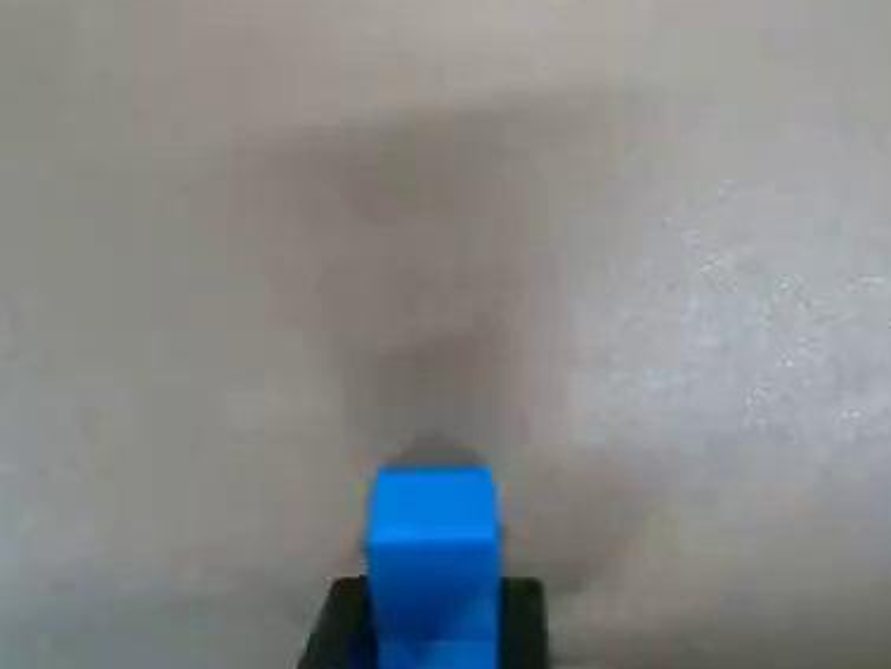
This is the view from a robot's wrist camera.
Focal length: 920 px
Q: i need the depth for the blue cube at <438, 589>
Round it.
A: Roughly 6 in
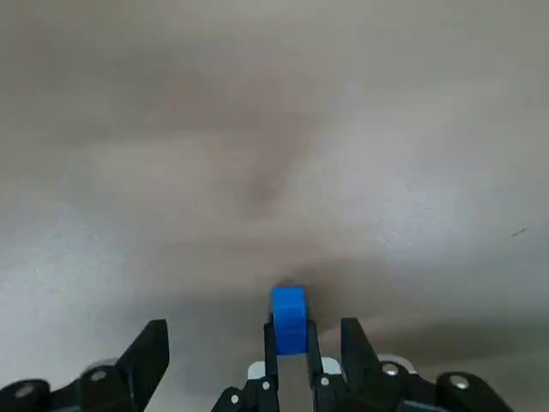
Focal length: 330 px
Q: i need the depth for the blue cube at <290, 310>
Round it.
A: Roughly 7 in
